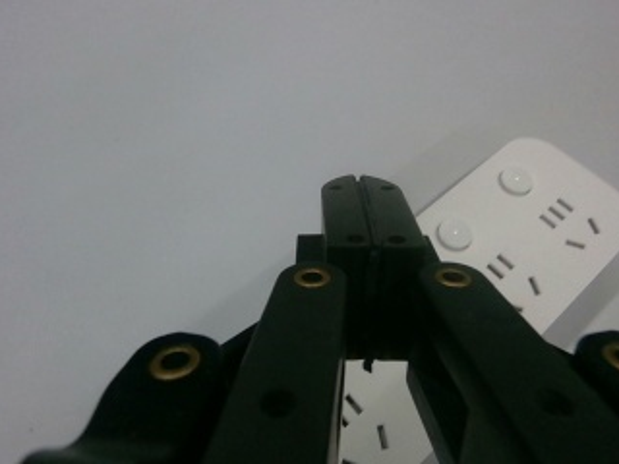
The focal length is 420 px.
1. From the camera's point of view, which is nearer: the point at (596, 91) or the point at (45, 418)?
the point at (45, 418)
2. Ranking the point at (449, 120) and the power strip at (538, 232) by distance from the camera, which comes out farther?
the point at (449, 120)
